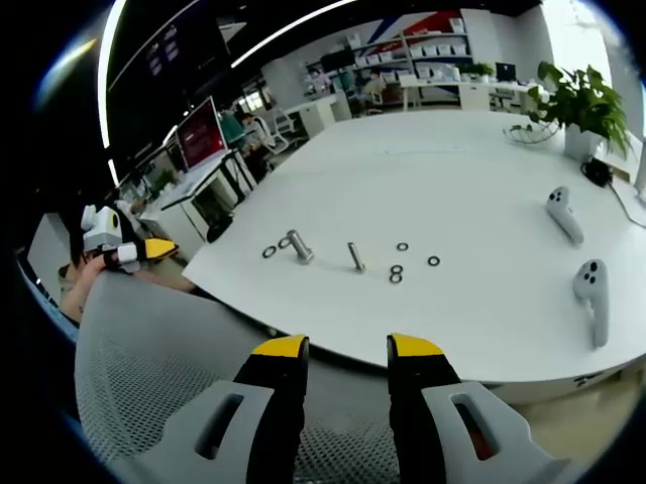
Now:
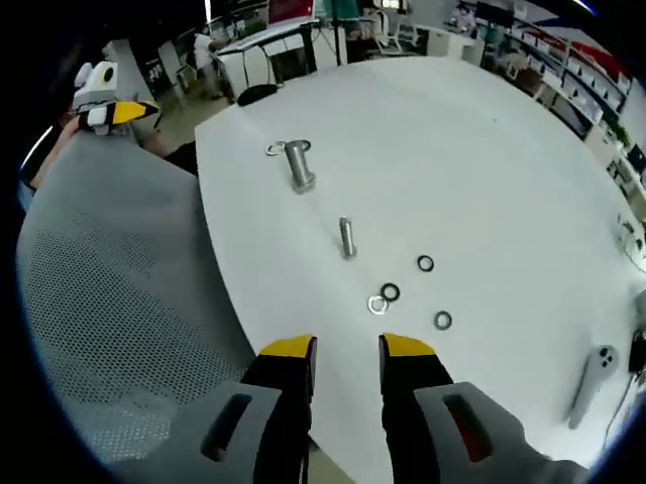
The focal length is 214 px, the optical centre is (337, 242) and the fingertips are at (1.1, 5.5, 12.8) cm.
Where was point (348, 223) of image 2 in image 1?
[353, 244]
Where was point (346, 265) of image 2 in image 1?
[363, 276]
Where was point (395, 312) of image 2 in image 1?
[405, 276]
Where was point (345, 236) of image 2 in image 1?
[355, 255]
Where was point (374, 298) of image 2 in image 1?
[391, 277]
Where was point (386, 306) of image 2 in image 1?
[398, 276]
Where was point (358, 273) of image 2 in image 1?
[372, 275]
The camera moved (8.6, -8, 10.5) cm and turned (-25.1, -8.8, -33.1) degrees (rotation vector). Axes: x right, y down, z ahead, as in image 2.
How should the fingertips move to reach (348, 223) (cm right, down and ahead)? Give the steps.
Match in image 1: (353, 244)
Lens distortion: small
Corrected for the turn = (353, 244) rotated by (25.1, 8.8, 33.1) degrees = (413, 169)
Disparity in x = 413 - 348 = 65 px
Pixels from centre = 413 - 337 = 76 px
Depth = (focal length * move right - pixels from centre * move ahead) / disparity = (214 * 8.6 - 76 * 10.5) / 65 = (1840.4 - 798) / 65 = 1042.4 / 65 = 16.0 cm
Right of the camera = (x - centre x) * depth / focal length = (348 - 337) * 16.0 / 214 = 0.8 cm
Down from the camera = (y - centre y) * depth / focal length = (223 - 242) * 16.0 / 214 = -1.4 cm
Offset = (right, down, depth) - fingertips = (0.8, -1.4, 16.0) - (1.1, 5.5, 12.8) = (-0.3, -6.9, 3.2) cm
Is that point where the fingertips would close? no
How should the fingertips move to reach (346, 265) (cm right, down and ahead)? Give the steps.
Match in image 1: (363, 276)
Lens distortion: small
Corrected for the turn = (363, 276) rotated by (25.1, 8.8, 33.1) degrees = (400, 204)
Disparity in y = 204 - 265 = -61 px
Pixels from centre = 204 - 242 = -38 px
Depth = (focal length * move down - pixels from centre * move ahead) / disparity = (214 * (-8) - (-38) * 10.5) / (-61) = (-1712 - (-399)) / (-61) = -1313 / (-61) = 21.5 cm
Right of the camera = (x - centre x) * depth / focal length = (346 - 337) * 21.5 / 214 = 0.9 cm
Down from the camera = (y - centre y) * depth / focal length = (265 - 242) * 21.5 / 214 = 2.3 cm
Offset = (right, down, depth) - fingertips = (0.9, 2.3, 21.5) - (1.1, 5.5, 12.8) = (-0.2, -3.2, 8.7) cm
Is that point where the fingertips would close? no
